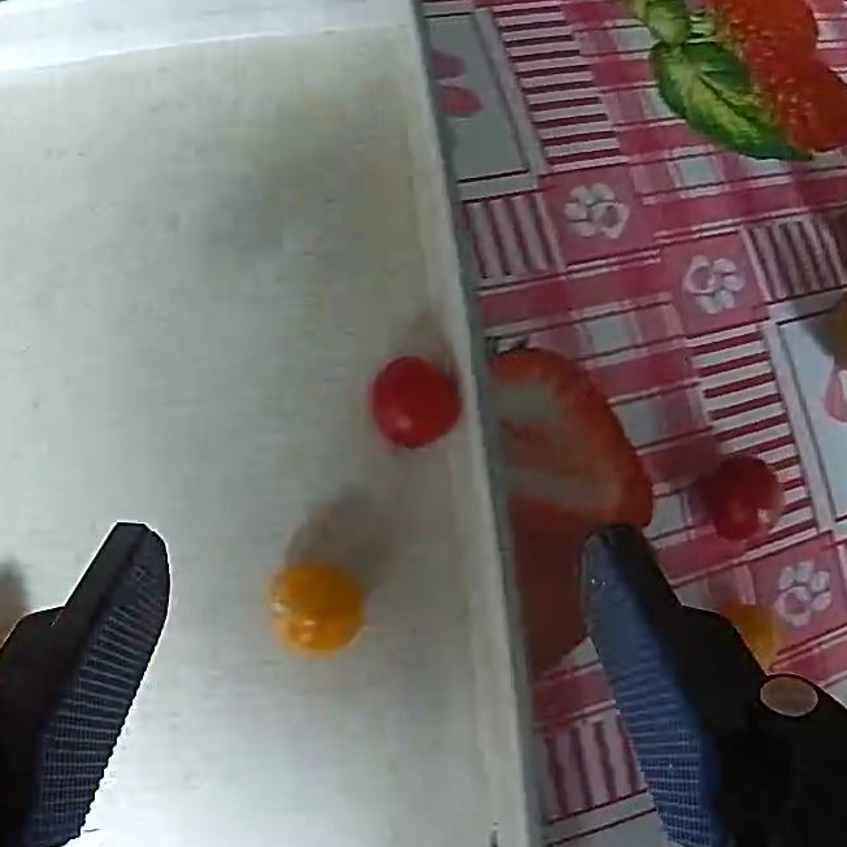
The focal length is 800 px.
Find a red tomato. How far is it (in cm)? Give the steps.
Location: (413, 394)
Endpoints: (380, 369), (444, 433)
Size in the image = √((444 - 380)² + (433 - 369)²) = 91 px
True size ≈ 2.1 cm
Distance = focal length · true size / size in the image = 800 · 2.1 / 91 = 18.5 cm
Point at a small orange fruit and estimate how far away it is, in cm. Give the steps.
Location: (318, 606)
Endpoints: (269, 608), (363, 608)
Size in the image = 363 - 269 = 94 px
True size ≈ 2.1 cm
Distance = focal length · true size / size in the image = 800 · 2.1 / 94 = 17.9 cm
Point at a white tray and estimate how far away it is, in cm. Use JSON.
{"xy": [66, 259], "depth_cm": 20.9}
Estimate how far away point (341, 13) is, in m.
0.228
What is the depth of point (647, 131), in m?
0.234
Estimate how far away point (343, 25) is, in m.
0.233
